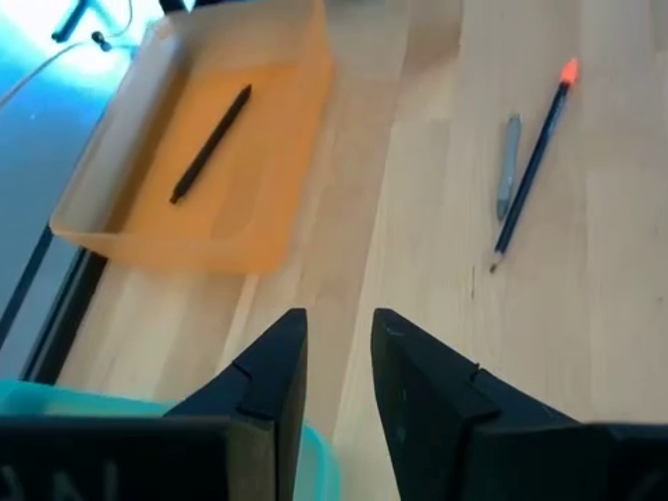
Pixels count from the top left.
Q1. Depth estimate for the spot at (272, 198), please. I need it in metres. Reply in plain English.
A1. The camera sees the spot at (272, 198) at a depth of 0.328 metres.

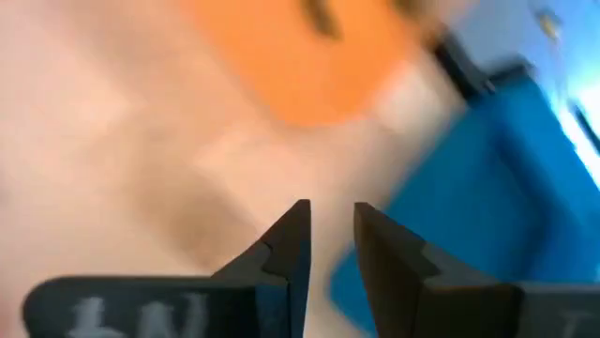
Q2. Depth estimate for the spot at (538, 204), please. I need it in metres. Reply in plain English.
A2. The camera sees the spot at (538, 204) at a depth of 0.344 metres.

